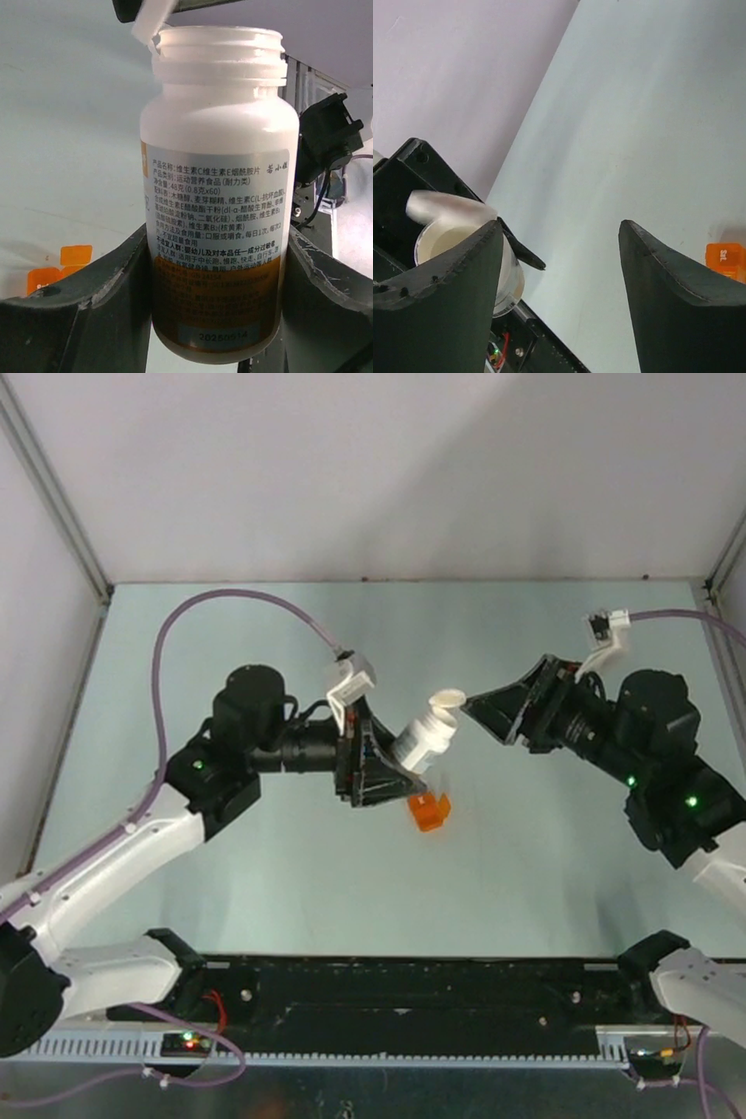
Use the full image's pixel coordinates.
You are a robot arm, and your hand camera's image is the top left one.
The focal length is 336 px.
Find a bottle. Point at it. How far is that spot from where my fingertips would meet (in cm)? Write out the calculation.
Where the fingertips would meet: at (221, 229), depth ≈ 14.9 cm
Bottle: at (217, 194), depth ≈ 9.0 cm
Forward = object depth - fingertip depth = 9.0 - 14.9 = -5.9 cm
Right of the fingertips ≈ 0.0 cm
Down from the fingertips ≈ -1.7 cm
Distance = √(forward² + right² + down²) = √((-5.9)² + 0.0² + (-1.7)²) = 6.1 cm
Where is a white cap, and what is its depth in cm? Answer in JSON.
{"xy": [149, 19], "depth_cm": 16.4}
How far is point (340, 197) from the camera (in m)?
0.58
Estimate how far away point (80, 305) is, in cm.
5.8
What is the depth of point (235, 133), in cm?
8.6
